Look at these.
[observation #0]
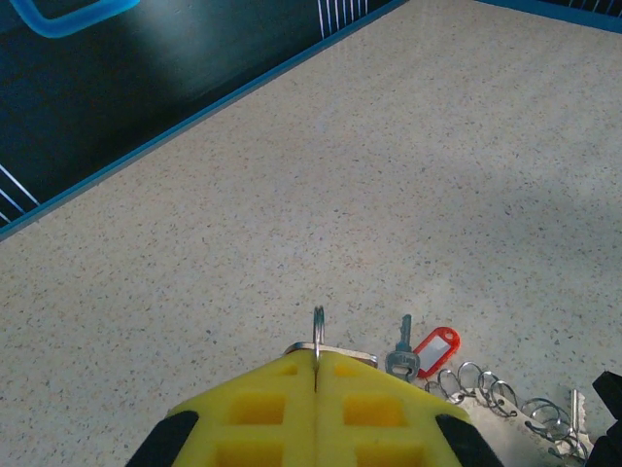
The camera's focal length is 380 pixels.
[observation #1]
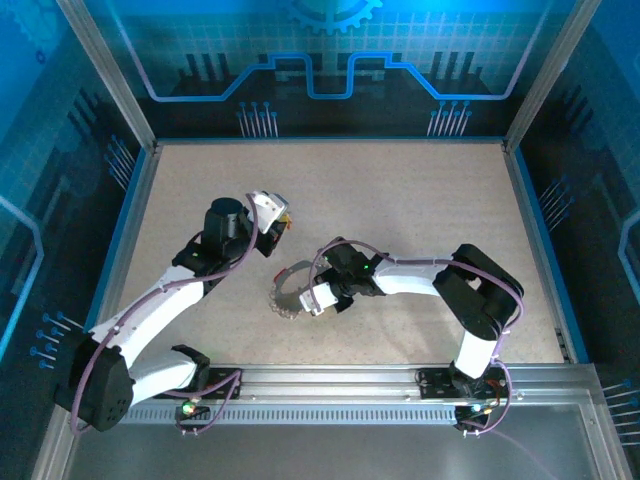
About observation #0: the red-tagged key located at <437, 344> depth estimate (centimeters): 29.2
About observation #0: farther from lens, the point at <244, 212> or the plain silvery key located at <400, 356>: point at <244, 212>
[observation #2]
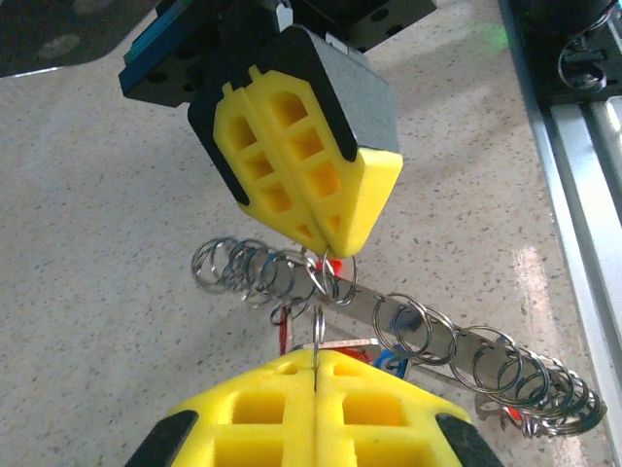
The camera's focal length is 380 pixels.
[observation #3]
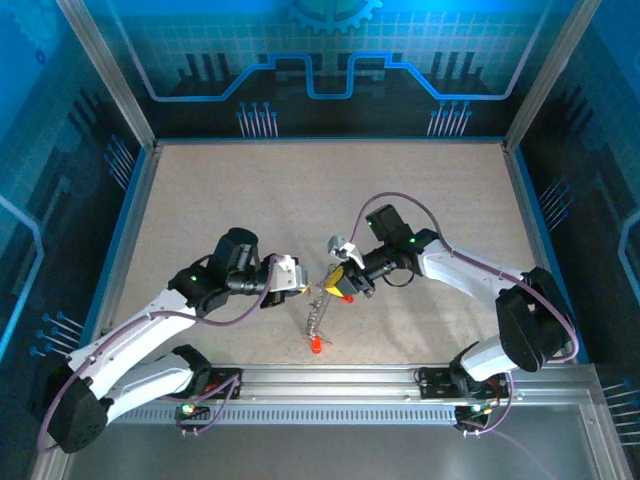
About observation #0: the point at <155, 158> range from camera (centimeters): 48.1
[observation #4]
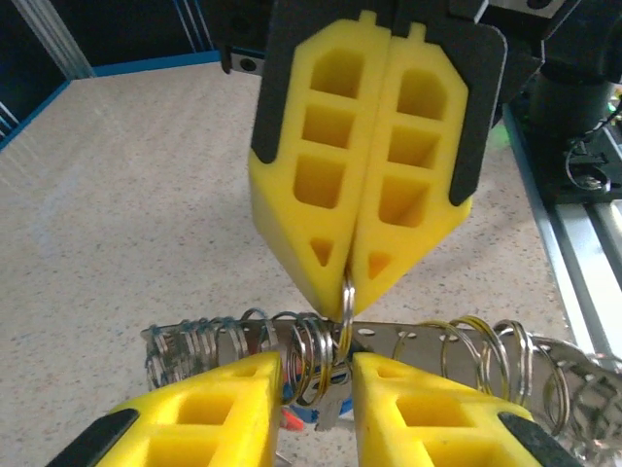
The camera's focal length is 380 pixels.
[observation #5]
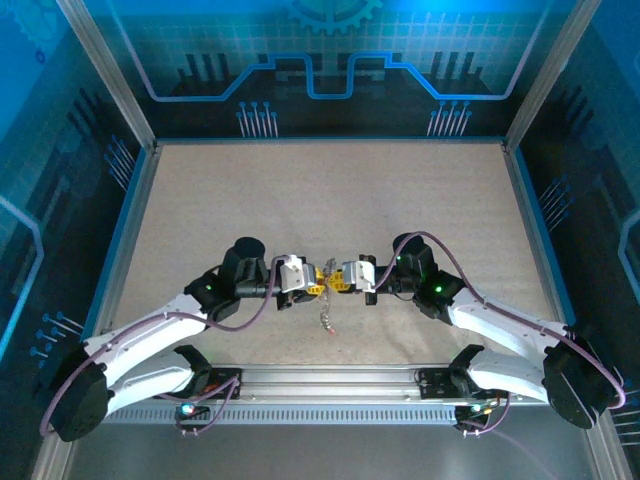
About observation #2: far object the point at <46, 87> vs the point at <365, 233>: point at <46, 87>
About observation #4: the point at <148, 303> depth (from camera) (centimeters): 33.3
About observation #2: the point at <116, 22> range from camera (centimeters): 9.1
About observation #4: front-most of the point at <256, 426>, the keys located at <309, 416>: point at <256, 426>
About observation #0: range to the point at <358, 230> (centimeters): 37.1
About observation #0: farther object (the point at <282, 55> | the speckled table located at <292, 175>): point at <282, 55>
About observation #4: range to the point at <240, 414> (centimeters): 6.4
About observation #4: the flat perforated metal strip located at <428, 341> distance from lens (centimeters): 10.2
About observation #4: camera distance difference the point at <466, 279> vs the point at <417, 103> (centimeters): 20.3
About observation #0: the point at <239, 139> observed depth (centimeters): 48.4
